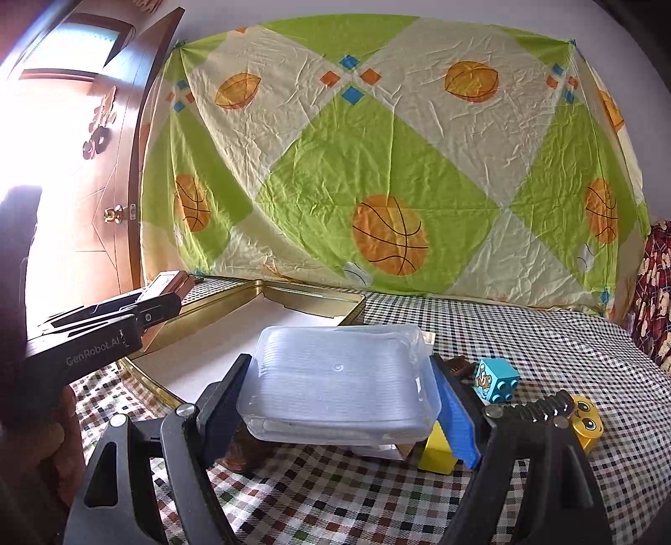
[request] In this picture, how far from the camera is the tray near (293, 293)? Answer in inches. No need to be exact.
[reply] 17 in
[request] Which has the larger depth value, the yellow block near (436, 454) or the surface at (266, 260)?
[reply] The surface at (266, 260)
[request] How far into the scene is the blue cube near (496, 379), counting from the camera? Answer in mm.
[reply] 197 mm
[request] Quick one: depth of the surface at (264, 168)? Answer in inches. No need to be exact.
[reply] 20 in
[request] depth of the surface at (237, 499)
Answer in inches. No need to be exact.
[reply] 4 in
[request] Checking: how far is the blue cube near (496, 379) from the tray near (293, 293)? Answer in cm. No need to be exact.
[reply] 33 cm
